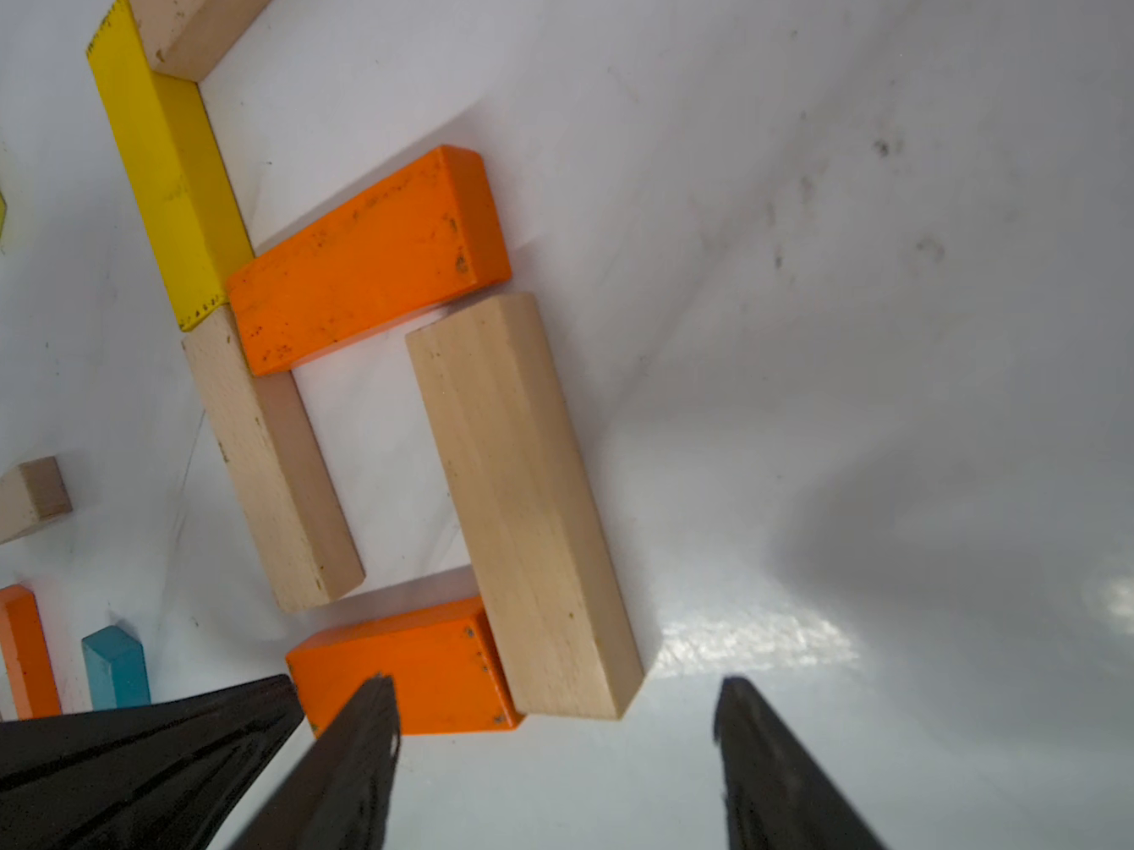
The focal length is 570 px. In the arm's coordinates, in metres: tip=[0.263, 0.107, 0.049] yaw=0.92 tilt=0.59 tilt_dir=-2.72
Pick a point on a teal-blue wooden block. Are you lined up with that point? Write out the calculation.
Teal-blue wooden block: at (116, 662)
Going straight down, the gripper lands at: (644, 599)
Error right in the image: about -0.253 m
Error up in the image: about -0.101 m
Image right, in the arm's axes = (cos(yaw), sin(yaw)) = (cos(0.92), sin(0.92)) = (0.606, 0.796)
Image up, in the arm's axes = (-sin(yaw), cos(yaw)) = (-0.796, 0.606)
Move = error right * image right + error up * image up = -0.253 * (0.606, 0.796) + (-0.101) * (-0.796, 0.606) = (-0.073, -0.263) m
New position = tip + move = (0.263, 0.107) + (-0.073, -0.263) = (0.190, -0.156) m
Distance to move = sqrt((-0.073)^2 + (-0.263)^2) = 0.273 m
Lined up (within 0.02 m)? 0.273 >= 0.02, so no
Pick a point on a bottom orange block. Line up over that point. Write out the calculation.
Bottom orange block: at (14, 606)
Going straight down, the gripper lands at: (644, 599)
Error right in the image: about -0.385 m
Error up in the image: about -0.116 m
Image right, in the arm's axes = (cos(yaw), sin(yaw)) = (cos(0.92), sin(0.92)) = (0.606, 0.796)
Image up, in the arm's axes = (-sin(yaw), cos(yaw)) = (-0.796, 0.606)
Move = error right * image right + error up * image up = -0.385 * (0.606, 0.796) + (-0.116) * (-0.796, 0.606) = (-0.141, -0.377) m
New position = tip + move = (0.263, 0.107) + (-0.141, -0.377) = (0.122, -0.270) m
Distance to move = sqrt((-0.141)^2 + (-0.377)^2) = 0.403 m
Already lined up (within 0.02 m)? 0.403 >= 0.02, so no
